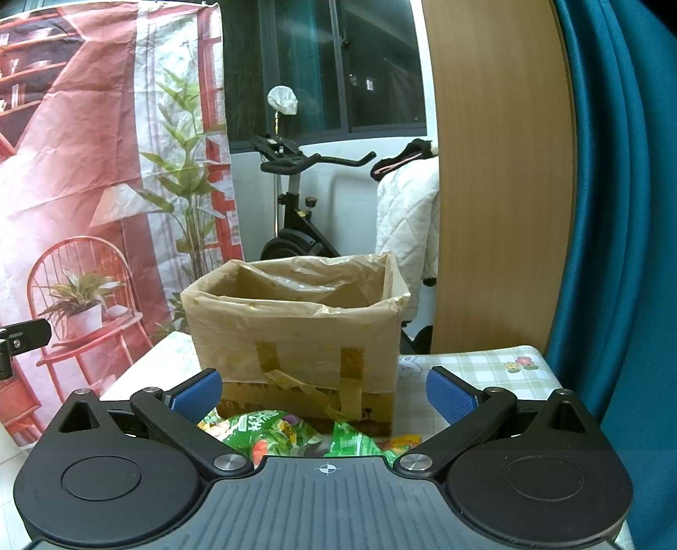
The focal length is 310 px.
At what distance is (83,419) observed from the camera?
0.223 ft

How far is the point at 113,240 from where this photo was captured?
0.922 meters

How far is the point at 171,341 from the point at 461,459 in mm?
854

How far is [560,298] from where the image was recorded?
0.579 meters

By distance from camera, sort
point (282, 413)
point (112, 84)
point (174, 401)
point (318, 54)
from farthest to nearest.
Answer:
point (318, 54) > point (112, 84) > point (282, 413) > point (174, 401)

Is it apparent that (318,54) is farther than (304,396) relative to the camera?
Yes

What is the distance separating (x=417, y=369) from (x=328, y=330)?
30.5 cm

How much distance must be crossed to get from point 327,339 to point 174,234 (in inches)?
38.64

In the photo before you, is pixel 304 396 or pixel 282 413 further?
pixel 304 396

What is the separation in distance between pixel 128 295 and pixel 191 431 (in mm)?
1182

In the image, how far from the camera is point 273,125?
1773 mm

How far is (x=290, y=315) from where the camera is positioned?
0.386m

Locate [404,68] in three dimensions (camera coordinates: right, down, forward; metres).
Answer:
(0.388, -1.135, 1.254)

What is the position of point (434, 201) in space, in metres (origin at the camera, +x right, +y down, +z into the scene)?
(0.318, -0.276, 0.873)

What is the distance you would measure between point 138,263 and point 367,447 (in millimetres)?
1055

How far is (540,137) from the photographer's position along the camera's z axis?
488 millimetres

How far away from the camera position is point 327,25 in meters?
1.408

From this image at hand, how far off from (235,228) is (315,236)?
37.1cm

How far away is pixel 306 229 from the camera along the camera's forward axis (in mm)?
1469

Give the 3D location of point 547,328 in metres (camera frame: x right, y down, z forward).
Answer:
(0.531, 0.081, 0.627)

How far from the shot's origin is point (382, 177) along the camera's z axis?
1128mm

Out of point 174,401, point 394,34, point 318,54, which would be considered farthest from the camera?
point 318,54

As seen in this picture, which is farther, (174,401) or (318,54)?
(318,54)
